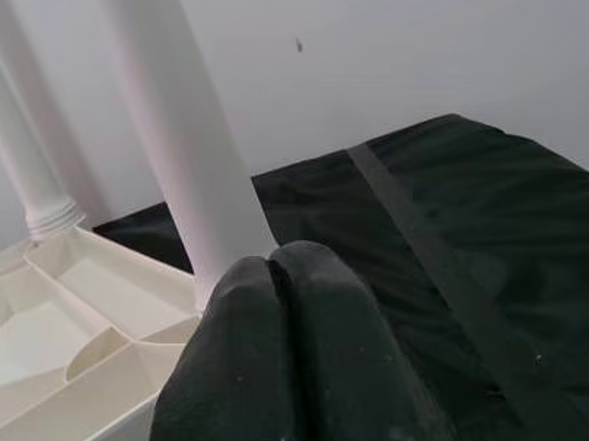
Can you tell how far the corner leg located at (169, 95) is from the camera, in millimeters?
~227 mm.
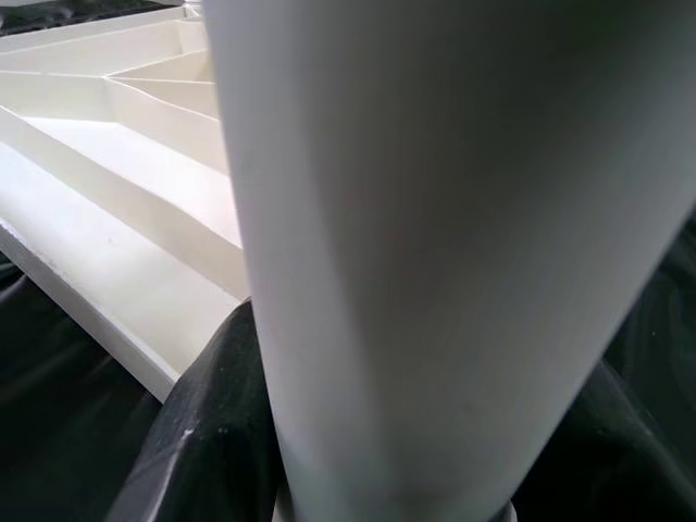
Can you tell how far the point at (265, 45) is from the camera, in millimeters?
~46 mm.
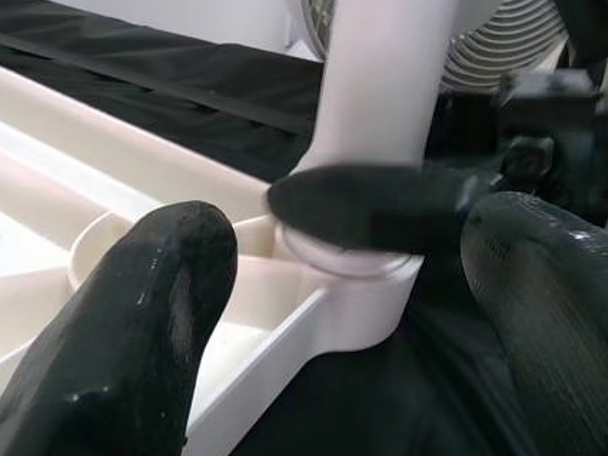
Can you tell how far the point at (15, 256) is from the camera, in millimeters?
~222 mm.
